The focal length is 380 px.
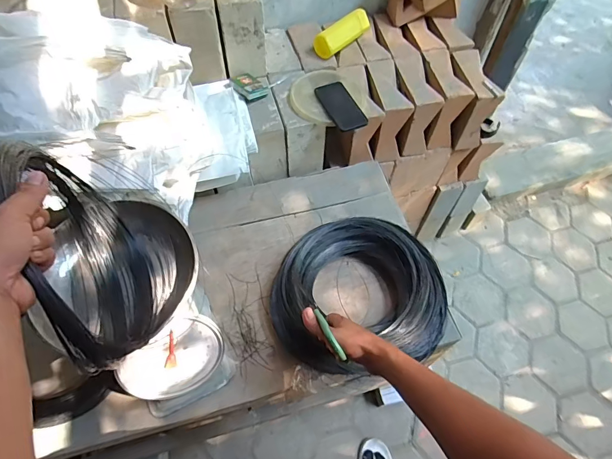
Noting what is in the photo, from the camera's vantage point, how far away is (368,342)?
55.5 cm

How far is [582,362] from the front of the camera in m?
1.492

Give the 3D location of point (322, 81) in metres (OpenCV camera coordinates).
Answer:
(0.045, -0.396, 1.026)

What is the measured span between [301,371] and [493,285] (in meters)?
1.184

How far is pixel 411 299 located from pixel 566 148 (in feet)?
5.445

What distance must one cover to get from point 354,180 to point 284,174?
199 millimetres

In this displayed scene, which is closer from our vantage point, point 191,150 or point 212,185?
point 191,150

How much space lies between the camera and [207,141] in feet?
2.818

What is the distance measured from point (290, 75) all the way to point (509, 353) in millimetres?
1317

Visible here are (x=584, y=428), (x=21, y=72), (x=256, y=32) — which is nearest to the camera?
(x=21, y=72)

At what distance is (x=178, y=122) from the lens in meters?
0.825

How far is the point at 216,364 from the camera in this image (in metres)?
0.745

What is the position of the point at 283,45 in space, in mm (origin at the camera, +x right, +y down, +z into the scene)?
(-65, -540, 1125)

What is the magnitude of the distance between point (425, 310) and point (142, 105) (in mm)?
711

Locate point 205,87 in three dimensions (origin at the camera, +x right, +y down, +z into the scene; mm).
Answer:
(-268, -379, 1020)

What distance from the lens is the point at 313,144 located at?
1.013 m

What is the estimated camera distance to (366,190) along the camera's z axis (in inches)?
40.06

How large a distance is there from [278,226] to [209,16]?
506 millimetres

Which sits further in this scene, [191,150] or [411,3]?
[411,3]

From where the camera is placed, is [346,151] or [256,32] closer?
[256,32]

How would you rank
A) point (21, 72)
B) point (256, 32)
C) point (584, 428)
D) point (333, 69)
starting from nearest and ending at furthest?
point (21, 72)
point (256, 32)
point (333, 69)
point (584, 428)

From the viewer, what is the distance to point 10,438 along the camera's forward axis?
0.936 feet

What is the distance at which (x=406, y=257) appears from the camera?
2.693ft
